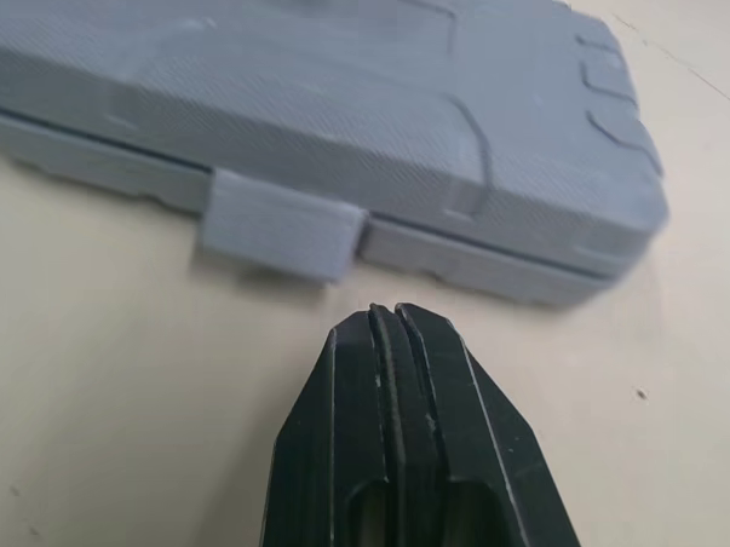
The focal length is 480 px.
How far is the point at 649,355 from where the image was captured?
14.2cm

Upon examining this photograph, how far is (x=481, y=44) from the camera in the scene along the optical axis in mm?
145

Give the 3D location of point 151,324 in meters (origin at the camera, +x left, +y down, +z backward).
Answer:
(0.051, 0.012, -0.113)

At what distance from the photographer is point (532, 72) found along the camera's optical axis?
0.141 m

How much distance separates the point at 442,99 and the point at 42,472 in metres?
0.122

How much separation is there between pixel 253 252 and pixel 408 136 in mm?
47

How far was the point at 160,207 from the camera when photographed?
131 mm

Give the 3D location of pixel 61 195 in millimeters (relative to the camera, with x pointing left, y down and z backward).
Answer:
(84, -22, -129)

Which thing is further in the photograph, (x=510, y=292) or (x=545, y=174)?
(x=510, y=292)

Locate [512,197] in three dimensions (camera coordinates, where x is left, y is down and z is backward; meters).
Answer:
(-0.035, -0.018, -0.111)

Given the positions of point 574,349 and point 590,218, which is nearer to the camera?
point 590,218

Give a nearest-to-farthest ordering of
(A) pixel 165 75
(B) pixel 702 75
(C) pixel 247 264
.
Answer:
(A) pixel 165 75 < (C) pixel 247 264 < (B) pixel 702 75

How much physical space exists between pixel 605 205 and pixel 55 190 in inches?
5.70

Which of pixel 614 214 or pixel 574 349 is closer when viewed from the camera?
pixel 614 214

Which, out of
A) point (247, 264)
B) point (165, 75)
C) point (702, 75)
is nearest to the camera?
point (165, 75)

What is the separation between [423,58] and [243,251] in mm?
72

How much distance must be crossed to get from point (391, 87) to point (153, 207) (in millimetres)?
73

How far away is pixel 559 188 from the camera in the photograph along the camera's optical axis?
0.113 m

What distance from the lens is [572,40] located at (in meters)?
0.161

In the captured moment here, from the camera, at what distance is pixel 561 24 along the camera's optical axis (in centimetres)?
16.6

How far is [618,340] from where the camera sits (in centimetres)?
14.3

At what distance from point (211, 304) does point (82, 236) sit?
0.040 meters

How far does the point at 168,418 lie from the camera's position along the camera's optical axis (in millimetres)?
103
